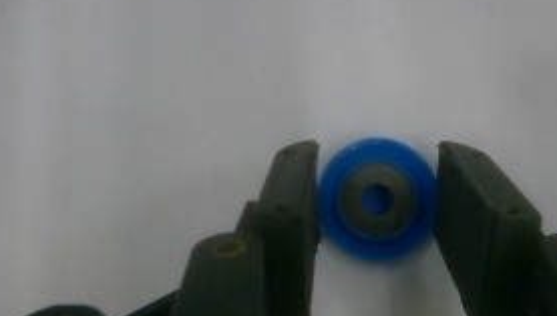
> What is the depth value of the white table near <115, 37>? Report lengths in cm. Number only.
13.2
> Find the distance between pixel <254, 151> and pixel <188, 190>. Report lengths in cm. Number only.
2.0
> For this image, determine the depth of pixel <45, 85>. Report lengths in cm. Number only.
13.2
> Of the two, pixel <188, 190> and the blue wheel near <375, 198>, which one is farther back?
pixel <188, 190>
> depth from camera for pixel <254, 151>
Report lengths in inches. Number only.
4.7
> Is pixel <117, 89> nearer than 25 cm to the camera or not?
yes
